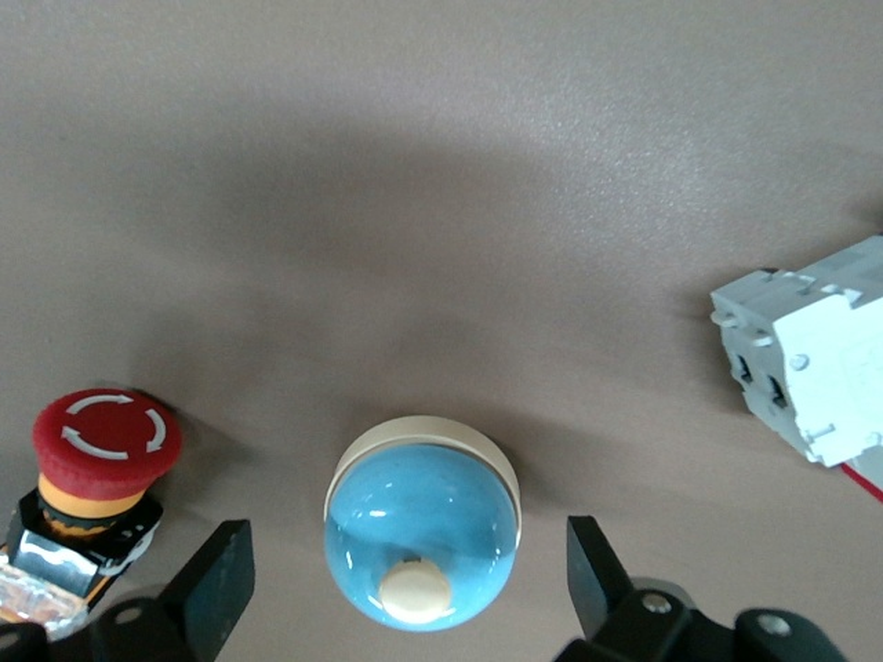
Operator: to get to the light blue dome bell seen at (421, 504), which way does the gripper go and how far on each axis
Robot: 4mm right, 15mm up and 17mm back, gripper frame.
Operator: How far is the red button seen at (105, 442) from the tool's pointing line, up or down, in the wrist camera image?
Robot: Should be 30mm up.
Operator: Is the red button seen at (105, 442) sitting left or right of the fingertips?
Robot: My answer: left.
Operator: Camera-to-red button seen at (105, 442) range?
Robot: I'd estimate 150mm.
